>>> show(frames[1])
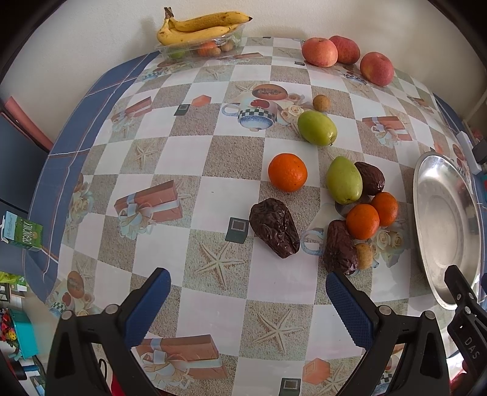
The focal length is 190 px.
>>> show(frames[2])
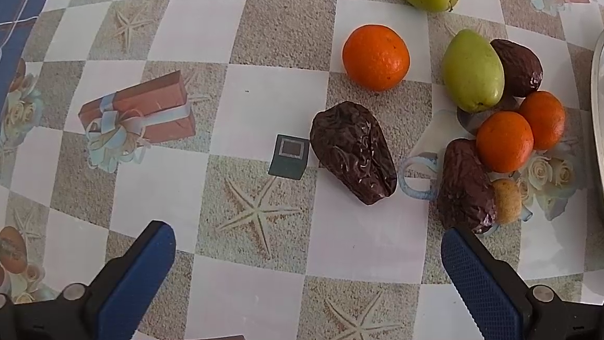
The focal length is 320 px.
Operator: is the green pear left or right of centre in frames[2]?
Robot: Right
